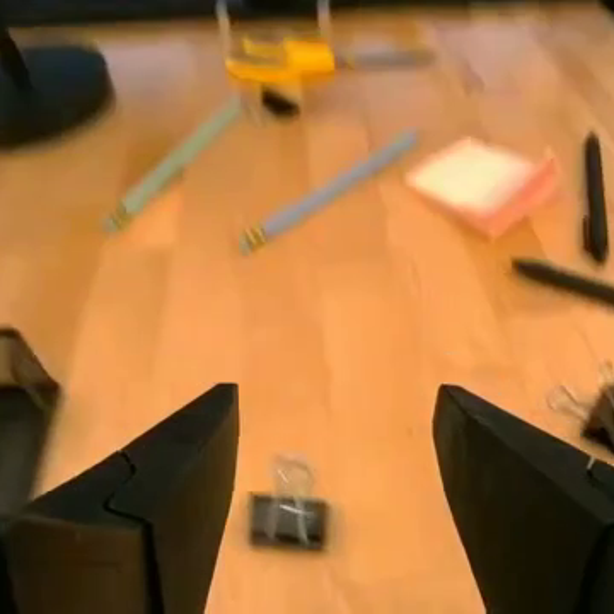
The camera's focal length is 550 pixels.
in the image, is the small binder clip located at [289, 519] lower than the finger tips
Yes.
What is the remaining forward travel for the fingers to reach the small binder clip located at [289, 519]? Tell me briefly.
4.0 inches ahead.
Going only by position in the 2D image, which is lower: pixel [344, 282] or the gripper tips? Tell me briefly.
In the 2D image, the gripper tips appear lower than pixel [344, 282].
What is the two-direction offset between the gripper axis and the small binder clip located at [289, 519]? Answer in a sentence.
Shift 0.3 inches to the left and 4.4 inches down.
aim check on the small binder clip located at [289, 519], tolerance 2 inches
No
